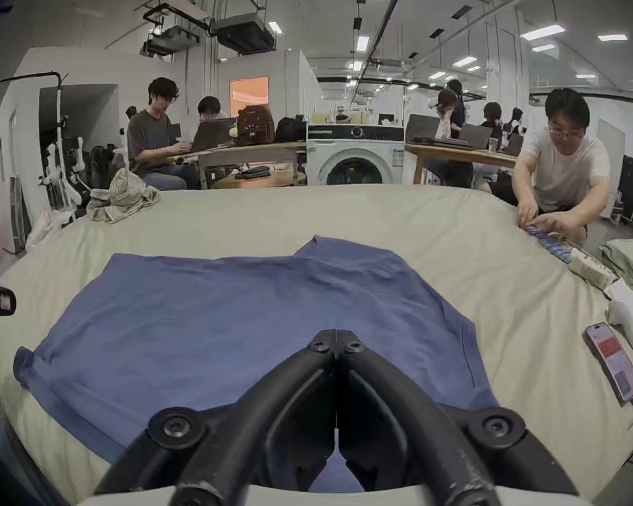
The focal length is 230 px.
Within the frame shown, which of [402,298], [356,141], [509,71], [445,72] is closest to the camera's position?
[402,298]

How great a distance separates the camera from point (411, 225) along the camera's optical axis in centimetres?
54.7

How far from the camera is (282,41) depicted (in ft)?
15.66

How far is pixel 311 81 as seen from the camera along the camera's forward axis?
5794 millimetres

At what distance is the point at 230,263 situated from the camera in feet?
1.32

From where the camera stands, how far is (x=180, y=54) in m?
3.75

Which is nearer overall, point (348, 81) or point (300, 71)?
point (300, 71)

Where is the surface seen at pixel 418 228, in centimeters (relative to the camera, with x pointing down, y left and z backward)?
(-5.9, -25.4, -53.6)

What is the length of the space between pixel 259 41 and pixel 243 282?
6.17 m

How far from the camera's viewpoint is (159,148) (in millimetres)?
1299

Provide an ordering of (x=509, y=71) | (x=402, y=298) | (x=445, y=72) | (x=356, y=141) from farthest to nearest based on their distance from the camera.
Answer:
(x=445, y=72), (x=509, y=71), (x=356, y=141), (x=402, y=298)

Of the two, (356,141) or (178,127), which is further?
(178,127)

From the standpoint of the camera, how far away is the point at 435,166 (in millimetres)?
1968

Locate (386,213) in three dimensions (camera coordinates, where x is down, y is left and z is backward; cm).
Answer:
(-11.2, -20.0, -63.2)

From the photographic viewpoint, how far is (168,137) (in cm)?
148.2

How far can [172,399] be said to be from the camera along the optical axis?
0.19 m

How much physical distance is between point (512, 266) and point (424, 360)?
32.6 centimetres

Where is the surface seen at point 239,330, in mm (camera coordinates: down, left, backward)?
(102, 101, -287)

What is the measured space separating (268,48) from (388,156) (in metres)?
5.86

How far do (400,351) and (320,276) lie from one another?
164mm

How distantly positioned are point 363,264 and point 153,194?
36.81 inches

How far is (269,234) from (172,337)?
12.91 inches

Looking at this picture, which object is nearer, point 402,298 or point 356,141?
point 402,298
